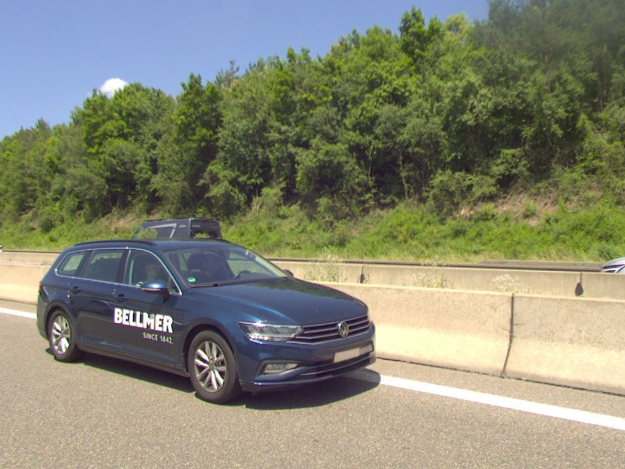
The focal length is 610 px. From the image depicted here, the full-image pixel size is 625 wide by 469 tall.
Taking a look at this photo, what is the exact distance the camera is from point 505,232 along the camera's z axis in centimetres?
3423

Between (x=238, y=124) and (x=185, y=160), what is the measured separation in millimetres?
6224

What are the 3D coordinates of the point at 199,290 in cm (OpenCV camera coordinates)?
(-112, 54, 600)

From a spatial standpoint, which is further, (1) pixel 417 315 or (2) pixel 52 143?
(2) pixel 52 143

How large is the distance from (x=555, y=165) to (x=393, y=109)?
35.5 feet

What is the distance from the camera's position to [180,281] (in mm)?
6221

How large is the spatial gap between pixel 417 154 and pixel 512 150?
5928 millimetres

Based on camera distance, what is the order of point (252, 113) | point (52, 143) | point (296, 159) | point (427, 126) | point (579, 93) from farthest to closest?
1. point (52, 143)
2. point (252, 113)
3. point (296, 159)
4. point (427, 126)
5. point (579, 93)

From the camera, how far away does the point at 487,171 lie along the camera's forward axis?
128ft

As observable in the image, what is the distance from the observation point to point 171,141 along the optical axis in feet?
200

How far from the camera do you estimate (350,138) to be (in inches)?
1739

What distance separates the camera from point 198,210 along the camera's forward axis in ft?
188

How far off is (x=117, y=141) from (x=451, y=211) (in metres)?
43.6

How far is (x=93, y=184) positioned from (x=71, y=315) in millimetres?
63978

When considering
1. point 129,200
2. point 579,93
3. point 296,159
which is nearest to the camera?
point 579,93

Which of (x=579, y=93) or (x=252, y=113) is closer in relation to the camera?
(x=579, y=93)

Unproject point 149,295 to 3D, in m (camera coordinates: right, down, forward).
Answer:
(-1.62, 0.59, 6.00)

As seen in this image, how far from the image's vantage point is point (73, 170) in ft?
231

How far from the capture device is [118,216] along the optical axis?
221ft

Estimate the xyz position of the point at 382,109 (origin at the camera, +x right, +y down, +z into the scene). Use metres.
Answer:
(4.82, -8.32, 41.80)

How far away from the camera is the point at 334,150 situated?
42.7 m

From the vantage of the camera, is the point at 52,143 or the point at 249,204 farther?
the point at 52,143

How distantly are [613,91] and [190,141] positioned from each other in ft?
111
